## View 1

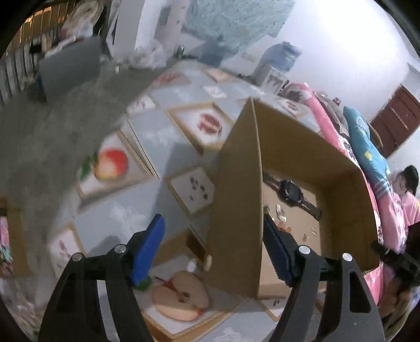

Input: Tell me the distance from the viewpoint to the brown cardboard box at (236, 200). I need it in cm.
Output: Roughly 14.0 cm.
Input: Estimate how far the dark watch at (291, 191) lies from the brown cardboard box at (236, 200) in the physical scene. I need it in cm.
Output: About 16.1 cm.
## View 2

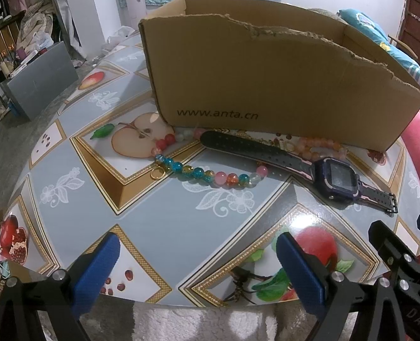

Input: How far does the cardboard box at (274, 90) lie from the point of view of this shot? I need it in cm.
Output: The cardboard box at (274, 90) sits about 14.5 cm away.
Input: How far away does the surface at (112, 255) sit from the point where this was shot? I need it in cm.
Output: Its depth is about 9.2 cm.
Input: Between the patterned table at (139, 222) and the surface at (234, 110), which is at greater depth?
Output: The surface at (234, 110) sits farther back.
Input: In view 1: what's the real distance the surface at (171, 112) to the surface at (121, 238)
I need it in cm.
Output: Roughly 22.5 cm in a straight line.
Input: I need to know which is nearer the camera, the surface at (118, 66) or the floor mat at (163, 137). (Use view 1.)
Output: The floor mat at (163, 137), it seems.
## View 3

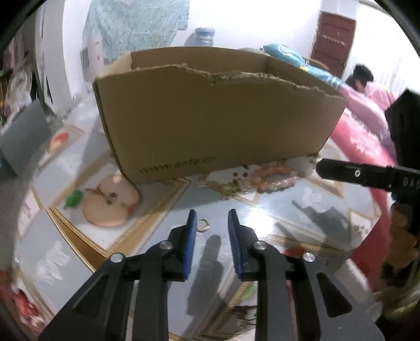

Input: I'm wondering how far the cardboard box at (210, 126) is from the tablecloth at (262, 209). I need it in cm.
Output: The distance is about 9.6 cm.
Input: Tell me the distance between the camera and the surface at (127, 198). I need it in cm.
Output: Close to 14.7 cm.
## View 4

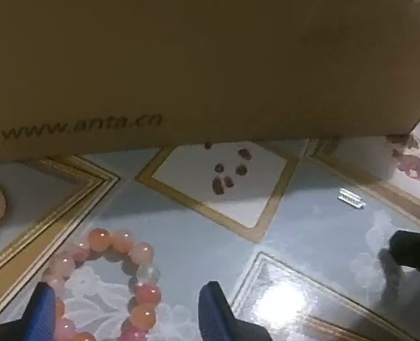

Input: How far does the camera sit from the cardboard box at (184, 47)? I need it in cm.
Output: Close to 14.4 cm.
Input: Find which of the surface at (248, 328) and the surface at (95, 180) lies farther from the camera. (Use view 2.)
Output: The surface at (95, 180).
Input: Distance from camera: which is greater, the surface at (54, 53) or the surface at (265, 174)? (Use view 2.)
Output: Probably the surface at (54, 53).
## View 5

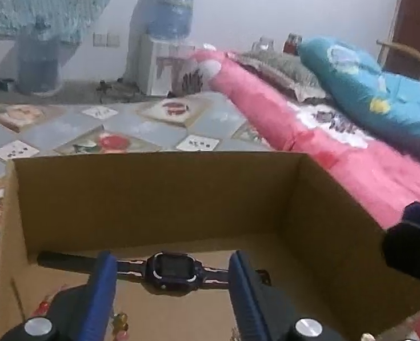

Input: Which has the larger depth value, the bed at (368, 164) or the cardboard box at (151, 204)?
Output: The bed is more distant.
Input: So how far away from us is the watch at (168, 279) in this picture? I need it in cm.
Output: The depth is 31.1 cm.
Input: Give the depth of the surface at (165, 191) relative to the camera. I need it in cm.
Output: About 32.7 cm from the camera.
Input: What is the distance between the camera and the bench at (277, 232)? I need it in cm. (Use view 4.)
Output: Estimated at 17.0 cm.
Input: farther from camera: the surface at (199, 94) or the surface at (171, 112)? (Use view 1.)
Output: Looks like the surface at (199, 94).
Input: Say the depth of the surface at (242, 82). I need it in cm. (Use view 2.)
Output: 14.4 cm from the camera.
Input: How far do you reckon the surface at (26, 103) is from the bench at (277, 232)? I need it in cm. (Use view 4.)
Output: Estimated: 12.2 cm.
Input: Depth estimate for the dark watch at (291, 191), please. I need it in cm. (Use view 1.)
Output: Roughly 25.1 cm.
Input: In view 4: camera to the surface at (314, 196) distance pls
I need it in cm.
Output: Depth: 19.0 cm.
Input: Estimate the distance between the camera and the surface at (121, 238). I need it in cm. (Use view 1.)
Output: That's 15.0 cm.
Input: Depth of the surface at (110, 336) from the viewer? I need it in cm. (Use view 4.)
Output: It's roughly 12.2 cm from the lens.
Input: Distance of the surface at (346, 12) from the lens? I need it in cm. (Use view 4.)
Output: It's roughly 15.1 cm from the lens.
